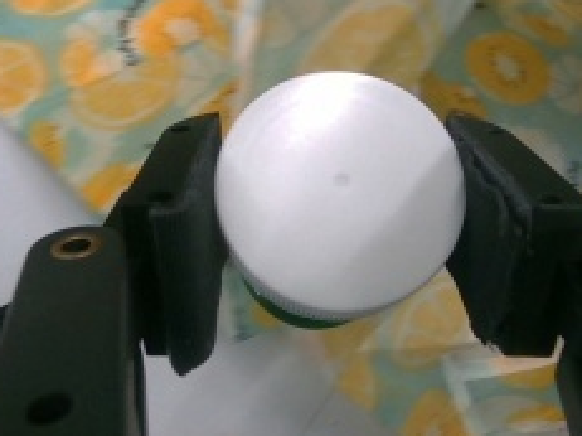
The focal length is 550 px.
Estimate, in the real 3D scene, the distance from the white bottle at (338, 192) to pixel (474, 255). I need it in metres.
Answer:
0.026 metres
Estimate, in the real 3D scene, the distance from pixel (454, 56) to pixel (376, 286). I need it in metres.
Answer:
0.246 metres
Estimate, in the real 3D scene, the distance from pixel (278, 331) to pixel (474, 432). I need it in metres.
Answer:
0.090 metres
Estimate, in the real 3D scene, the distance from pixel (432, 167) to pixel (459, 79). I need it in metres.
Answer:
0.218 metres
